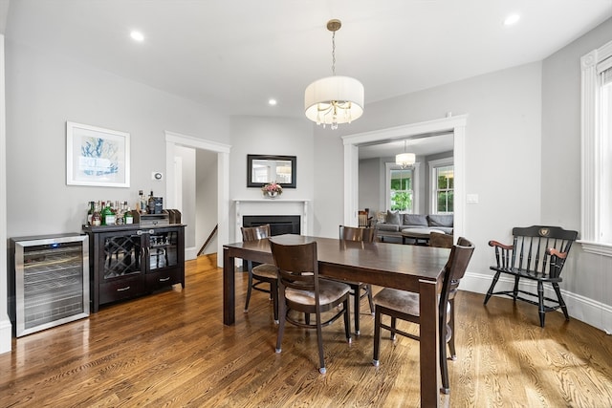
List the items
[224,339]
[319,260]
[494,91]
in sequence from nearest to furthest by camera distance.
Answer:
1. [319,260]
2. [224,339]
3. [494,91]

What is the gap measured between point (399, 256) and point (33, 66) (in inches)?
155

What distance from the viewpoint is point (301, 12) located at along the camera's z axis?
214 cm

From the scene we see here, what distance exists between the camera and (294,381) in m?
1.65

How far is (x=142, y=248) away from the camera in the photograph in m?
3.07

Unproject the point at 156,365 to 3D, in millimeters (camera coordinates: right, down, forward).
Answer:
(-1053, 1137, 1822)

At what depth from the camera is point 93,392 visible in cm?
156

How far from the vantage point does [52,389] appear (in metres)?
1.58

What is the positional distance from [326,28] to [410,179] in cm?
671

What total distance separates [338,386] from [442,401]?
1.96 feet

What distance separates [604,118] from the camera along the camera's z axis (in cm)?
241

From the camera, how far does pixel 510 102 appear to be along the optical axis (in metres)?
3.11

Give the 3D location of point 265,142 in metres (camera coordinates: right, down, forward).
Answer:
(-0.74, -1.11, 4.70)

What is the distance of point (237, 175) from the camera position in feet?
15.1

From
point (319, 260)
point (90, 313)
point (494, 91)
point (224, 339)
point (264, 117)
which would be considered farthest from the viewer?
point (264, 117)

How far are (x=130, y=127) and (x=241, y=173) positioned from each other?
1.75 metres

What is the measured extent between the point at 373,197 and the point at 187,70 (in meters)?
6.67

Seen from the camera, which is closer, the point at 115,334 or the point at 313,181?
the point at 115,334

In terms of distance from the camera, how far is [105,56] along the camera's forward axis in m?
2.80

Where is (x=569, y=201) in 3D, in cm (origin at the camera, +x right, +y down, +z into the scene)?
(273, -3, 268)

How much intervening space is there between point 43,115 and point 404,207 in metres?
8.11

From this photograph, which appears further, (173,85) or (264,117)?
(264,117)

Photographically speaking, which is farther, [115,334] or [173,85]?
[173,85]
